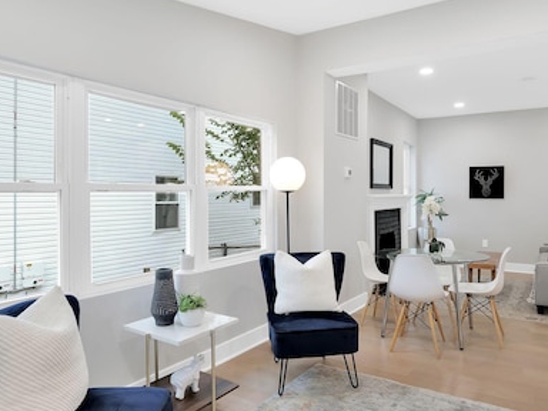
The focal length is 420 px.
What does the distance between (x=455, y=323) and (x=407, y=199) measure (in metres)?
2.84

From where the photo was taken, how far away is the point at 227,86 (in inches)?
133

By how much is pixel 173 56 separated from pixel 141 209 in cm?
110

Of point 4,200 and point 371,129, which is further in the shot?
point 371,129

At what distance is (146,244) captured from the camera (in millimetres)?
2991

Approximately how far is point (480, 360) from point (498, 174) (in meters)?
4.56

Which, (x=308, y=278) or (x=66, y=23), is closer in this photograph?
(x=66, y=23)

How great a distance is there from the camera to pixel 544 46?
3.69 meters

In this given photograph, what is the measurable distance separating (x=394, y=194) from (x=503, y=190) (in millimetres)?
2224

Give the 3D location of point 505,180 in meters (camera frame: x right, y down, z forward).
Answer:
(3.92, -0.42, 6.81)

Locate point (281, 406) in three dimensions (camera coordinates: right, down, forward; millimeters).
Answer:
(54, 1240, 2603)

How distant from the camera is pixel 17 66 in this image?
228 cm

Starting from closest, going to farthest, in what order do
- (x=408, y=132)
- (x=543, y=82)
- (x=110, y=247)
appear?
(x=110, y=247) → (x=543, y=82) → (x=408, y=132)

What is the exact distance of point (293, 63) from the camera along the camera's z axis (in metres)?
3.99

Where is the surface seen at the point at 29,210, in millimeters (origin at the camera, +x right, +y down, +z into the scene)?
(-1354, 26, 2405)

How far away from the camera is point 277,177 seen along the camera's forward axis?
3.51 meters

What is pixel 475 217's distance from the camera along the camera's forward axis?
23.2ft

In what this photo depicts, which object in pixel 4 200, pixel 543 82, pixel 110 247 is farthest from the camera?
pixel 543 82

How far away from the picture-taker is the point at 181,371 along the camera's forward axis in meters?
2.51

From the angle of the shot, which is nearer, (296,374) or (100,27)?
(100,27)

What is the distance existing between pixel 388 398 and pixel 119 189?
2.20 m

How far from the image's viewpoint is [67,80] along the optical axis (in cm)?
249

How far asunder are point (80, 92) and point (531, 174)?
6.72 m
